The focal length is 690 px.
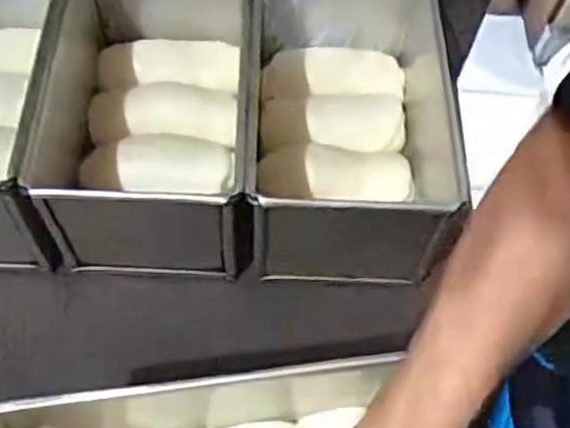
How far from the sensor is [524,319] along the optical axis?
36.0cm

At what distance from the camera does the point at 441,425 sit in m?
0.36

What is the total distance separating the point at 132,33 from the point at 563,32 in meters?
1.28

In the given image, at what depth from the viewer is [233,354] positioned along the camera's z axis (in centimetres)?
57.8

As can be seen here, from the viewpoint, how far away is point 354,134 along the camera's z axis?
24.82 inches

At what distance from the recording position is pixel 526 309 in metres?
0.36

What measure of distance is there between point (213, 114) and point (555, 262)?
370 millimetres

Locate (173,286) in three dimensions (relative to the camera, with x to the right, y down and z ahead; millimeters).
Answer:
(-94, 62, 586)

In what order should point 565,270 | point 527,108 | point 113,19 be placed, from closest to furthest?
point 565,270 → point 113,19 → point 527,108

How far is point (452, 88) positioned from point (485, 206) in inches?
11.52

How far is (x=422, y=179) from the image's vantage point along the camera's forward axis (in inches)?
24.94

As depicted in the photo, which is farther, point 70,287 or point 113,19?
point 113,19

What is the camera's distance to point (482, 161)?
5.101 feet

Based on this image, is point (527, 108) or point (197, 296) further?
point (527, 108)

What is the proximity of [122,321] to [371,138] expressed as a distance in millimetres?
273

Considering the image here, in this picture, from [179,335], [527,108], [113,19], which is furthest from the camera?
[527,108]

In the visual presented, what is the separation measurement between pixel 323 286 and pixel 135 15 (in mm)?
307

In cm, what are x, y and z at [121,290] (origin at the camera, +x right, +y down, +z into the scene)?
(-13.9, 6.5, 58.4)

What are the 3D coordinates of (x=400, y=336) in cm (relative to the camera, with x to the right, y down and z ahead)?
(9.5, 10.1, 57.2)

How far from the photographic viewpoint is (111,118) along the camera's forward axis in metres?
0.64

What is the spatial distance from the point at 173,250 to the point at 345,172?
165 mm

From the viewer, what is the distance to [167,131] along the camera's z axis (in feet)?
2.03
